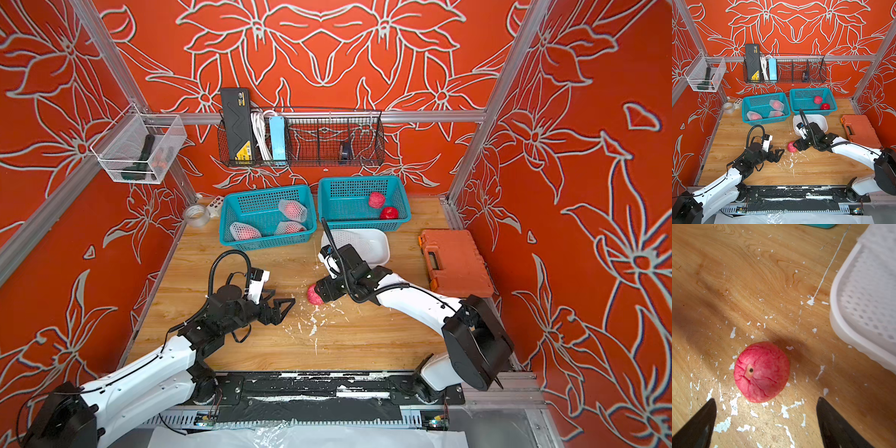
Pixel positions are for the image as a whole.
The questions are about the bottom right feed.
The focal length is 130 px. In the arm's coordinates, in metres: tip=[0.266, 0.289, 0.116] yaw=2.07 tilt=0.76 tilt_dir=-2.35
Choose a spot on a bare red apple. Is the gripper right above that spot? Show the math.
Bare red apple: pixel (761, 372)
Going straight down, the gripper lands at: (779, 393)
Gap right in the picture ~ -0.016 m
Gap up in the picture ~ 0.020 m
Picture right, in the arm's axes = (cos(yaw), sin(yaw)) = (cos(2.07), sin(2.07)) = (-0.479, 0.878)
Picture up, in the arm's axes = (-sin(yaw), cos(yaw)) = (-0.878, -0.479)
Move = gap right * picture right + gap up * picture up = -0.016 * (-0.479, 0.878) + 0.020 * (-0.878, -0.479) = (-0.010, -0.024) m
New position = tip + move = (0.266, 0.289) + (-0.010, -0.024) = (0.256, 0.265) m
Distance to move = sqrt((-0.010)**2 + (-0.024)**2) = 0.026 m
Lined up (within 0.02 m)? 0.026 >= 0.02, so no
